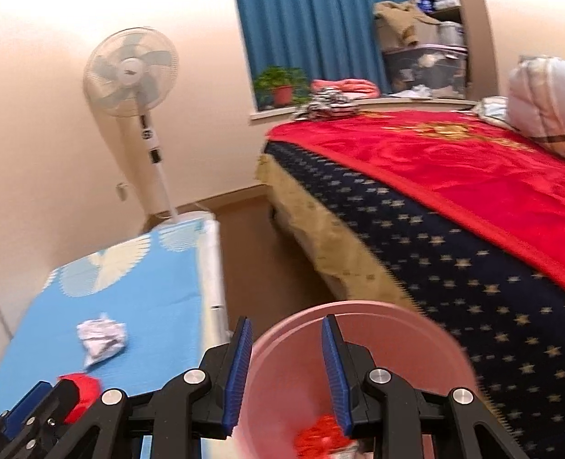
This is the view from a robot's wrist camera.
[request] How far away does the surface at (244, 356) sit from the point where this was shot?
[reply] 94 millimetres
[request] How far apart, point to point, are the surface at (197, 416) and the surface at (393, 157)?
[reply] 442 millimetres
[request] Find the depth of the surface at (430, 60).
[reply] 1621 millimetres
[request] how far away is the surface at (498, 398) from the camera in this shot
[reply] 165 millimetres
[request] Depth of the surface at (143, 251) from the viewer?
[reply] 546 millimetres
